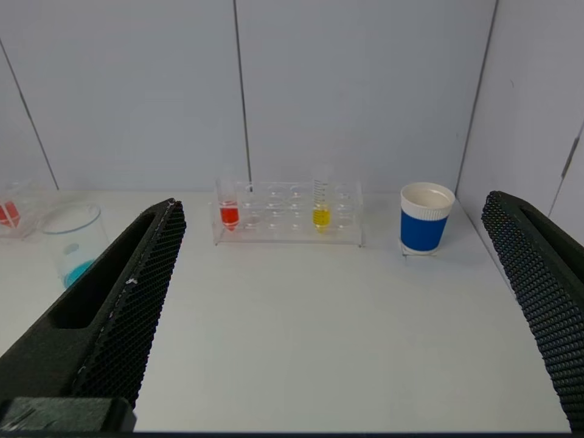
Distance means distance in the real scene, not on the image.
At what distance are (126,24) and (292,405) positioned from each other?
61.4 centimetres

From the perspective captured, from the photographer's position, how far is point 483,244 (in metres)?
0.615

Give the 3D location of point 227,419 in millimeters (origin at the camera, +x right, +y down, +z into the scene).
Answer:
(-63, 197, 387)

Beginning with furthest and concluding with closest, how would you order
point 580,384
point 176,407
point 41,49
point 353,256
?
1. point 41,49
2. point 353,256
3. point 176,407
4. point 580,384

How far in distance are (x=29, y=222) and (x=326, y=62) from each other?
0.574 meters

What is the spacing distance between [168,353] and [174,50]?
47.6 centimetres

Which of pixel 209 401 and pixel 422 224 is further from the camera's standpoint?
pixel 422 224

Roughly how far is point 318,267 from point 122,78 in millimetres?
465

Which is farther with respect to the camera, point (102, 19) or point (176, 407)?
point (102, 19)

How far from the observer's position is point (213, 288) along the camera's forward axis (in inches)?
21.61

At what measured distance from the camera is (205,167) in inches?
30.18

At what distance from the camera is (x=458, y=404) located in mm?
392

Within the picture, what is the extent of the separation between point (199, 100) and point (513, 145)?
50.5 centimetres

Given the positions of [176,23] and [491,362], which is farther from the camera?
[176,23]

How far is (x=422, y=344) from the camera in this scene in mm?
457

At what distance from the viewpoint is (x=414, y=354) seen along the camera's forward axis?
1.461 feet

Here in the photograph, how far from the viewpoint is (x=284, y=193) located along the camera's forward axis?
0.749 metres

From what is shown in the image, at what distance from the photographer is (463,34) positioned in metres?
0.609

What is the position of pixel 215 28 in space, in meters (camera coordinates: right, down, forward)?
(-0.121, -0.302, 0.632)

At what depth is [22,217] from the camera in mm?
678

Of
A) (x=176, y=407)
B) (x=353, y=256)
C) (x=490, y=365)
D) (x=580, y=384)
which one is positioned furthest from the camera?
(x=353, y=256)

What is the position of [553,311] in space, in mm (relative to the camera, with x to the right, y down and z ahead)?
(59, 21, 87)

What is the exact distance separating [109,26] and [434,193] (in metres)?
0.576
